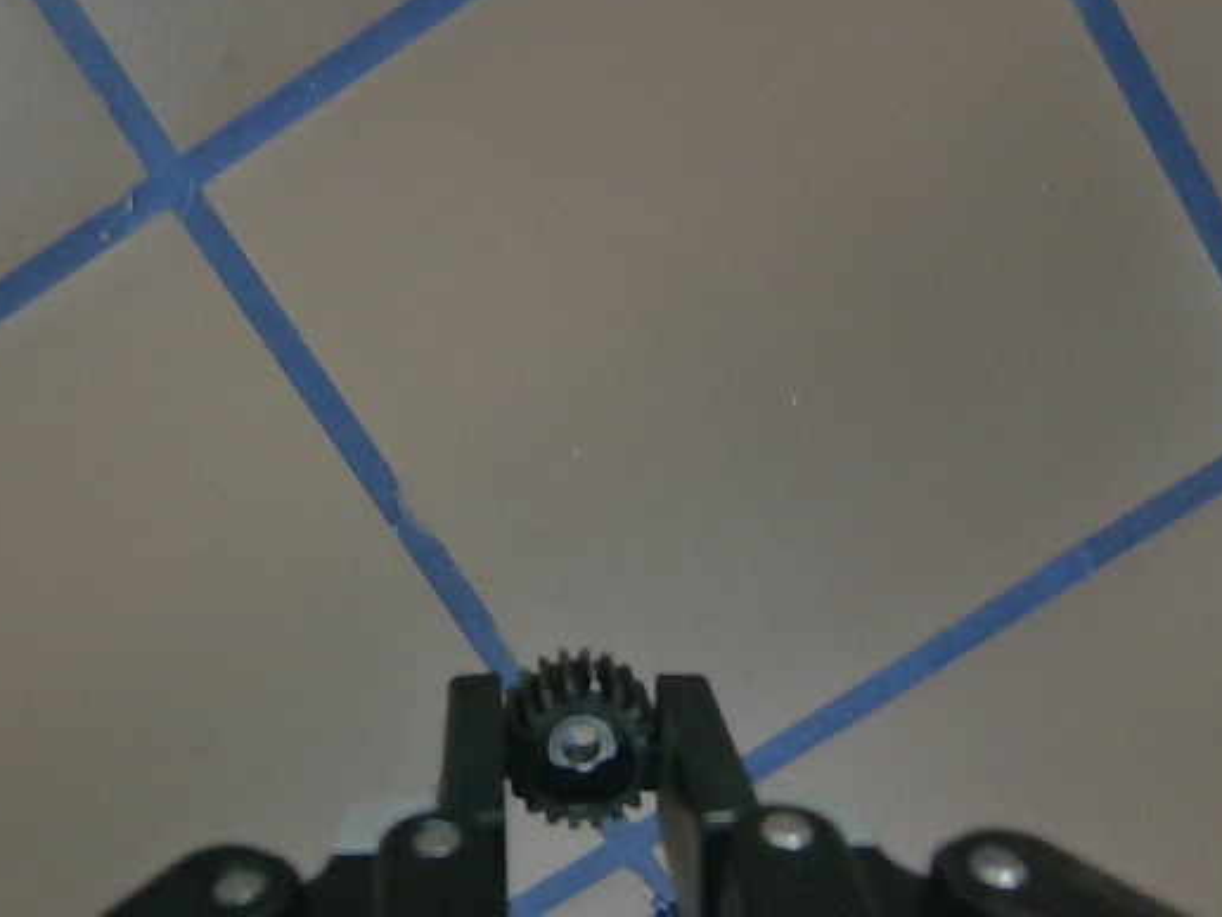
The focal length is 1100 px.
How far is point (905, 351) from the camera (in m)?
0.311
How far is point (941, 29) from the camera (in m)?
0.296
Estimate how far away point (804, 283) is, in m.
0.309
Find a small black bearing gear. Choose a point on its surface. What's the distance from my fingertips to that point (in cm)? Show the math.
Where the fingertips would meet: at (579, 748), depth ≈ 16.0 cm
Small black bearing gear: at (579, 716), depth ≈ 15.5 cm
Forward = object depth − fingertip depth = 15.5 − 16.0 = -0.5 cm
Right of the fingertips ≈ 0.0 cm
Down from the fingertips ≈ -0.6 cm
Total distance = √(forward² + right² + down²) = √((-0.5)² + 0.0² + (-0.6)²) = 0.8 cm
